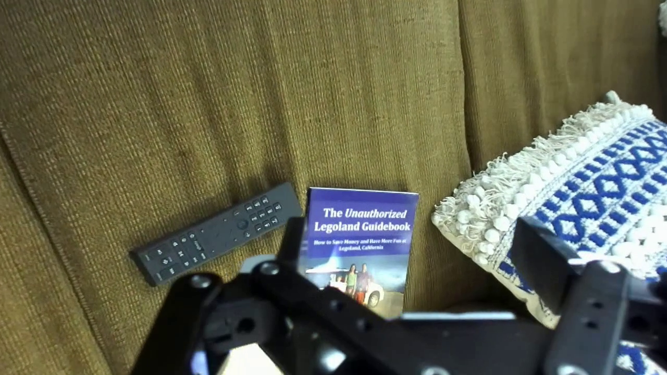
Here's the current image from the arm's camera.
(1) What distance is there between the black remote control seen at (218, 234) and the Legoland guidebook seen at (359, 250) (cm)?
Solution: 18.2 cm.
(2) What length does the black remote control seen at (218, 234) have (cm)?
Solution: 17.8 cm.
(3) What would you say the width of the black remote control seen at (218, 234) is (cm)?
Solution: 4.2 cm.
